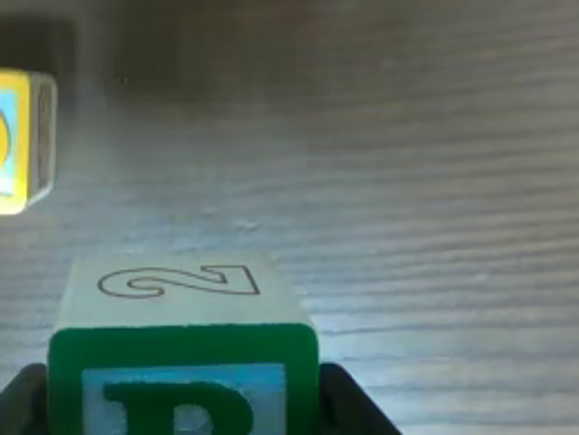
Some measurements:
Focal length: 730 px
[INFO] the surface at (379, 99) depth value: 7.2 in
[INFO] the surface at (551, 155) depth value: 7.5 in
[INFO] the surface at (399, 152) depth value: 7.3 in
